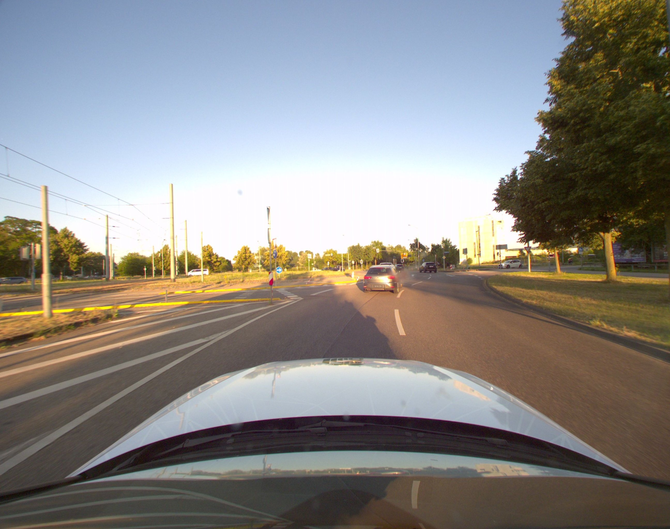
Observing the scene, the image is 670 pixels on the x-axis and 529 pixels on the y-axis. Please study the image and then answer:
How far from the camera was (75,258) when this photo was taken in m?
52.7

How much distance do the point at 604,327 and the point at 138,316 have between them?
11.8 metres

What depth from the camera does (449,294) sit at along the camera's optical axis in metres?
11.8

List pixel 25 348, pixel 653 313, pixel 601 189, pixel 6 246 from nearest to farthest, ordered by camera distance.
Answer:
1. pixel 25 348
2. pixel 653 313
3. pixel 601 189
4. pixel 6 246

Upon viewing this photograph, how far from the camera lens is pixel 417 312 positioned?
768 cm

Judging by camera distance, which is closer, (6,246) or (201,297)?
(201,297)

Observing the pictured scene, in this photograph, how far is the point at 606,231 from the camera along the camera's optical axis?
1528 cm

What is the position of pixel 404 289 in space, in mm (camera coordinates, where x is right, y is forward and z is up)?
(3621, 13942, -1481)

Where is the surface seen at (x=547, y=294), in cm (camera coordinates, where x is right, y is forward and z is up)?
(861, 1037, -129)

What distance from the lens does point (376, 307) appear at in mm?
8690

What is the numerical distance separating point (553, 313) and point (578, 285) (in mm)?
11290

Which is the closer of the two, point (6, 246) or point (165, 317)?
point (165, 317)

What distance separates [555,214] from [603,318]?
7462 millimetres

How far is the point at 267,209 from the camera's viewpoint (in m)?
9.36

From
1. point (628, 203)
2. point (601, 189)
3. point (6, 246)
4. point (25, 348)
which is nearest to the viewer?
point (25, 348)

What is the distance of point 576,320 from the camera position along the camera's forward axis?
6.07m

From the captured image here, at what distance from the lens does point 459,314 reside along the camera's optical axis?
7251 millimetres

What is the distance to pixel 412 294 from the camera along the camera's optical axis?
11968 mm

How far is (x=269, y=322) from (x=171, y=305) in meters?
5.20

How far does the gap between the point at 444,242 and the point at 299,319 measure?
59565mm

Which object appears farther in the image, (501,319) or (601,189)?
(601,189)

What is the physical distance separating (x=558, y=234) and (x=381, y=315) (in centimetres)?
1365

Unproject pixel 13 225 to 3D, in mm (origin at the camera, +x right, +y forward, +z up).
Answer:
(-65374, 50249, 7344)
